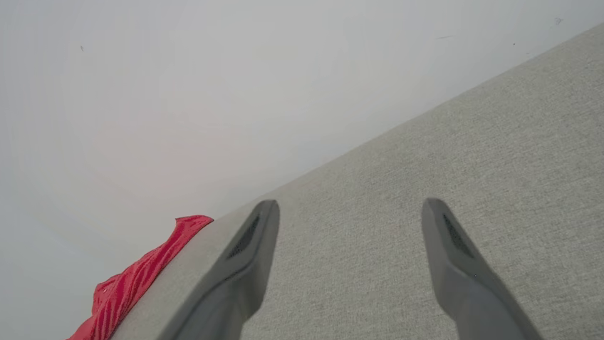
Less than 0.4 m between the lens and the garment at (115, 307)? nope
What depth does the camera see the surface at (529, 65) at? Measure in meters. 0.348
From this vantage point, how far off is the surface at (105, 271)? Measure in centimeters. 103.0
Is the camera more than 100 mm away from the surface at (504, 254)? yep
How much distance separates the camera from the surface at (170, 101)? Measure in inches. 26.1
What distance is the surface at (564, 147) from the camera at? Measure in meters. 0.238
